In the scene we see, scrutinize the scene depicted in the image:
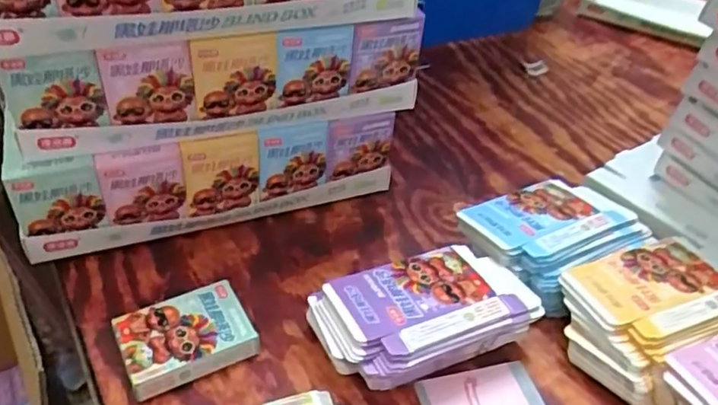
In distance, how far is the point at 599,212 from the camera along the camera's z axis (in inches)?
21.56

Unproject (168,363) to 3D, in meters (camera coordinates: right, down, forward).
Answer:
(-0.135, 0.114, 0.433)

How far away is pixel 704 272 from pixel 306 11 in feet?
1.241

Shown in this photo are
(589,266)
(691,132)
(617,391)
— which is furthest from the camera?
(691,132)

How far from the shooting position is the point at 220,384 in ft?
1.473

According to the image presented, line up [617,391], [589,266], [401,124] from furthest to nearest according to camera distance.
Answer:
[401,124] > [589,266] > [617,391]

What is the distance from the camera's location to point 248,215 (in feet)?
1.878

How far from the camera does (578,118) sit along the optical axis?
778 mm

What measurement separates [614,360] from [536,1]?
61.2 centimetres

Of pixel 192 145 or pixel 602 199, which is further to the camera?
pixel 602 199

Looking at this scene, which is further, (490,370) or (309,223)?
(309,223)

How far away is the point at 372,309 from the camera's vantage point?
445mm

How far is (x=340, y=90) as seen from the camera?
530 millimetres

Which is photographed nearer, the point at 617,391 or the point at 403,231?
the point at 617,391

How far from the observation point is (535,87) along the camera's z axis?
0.828 meters

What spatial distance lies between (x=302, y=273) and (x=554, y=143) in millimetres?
358

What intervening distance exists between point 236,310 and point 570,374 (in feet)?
0.858

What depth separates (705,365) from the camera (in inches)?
16.77

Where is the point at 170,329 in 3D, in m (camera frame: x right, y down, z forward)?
(-0.140, 0.094, 0.456)

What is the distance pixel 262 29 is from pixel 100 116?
14.0 cm

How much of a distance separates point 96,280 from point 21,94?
16.6 cm

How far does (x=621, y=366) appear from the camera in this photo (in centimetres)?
44.3

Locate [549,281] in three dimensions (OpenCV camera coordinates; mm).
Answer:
(155, 64, 498)
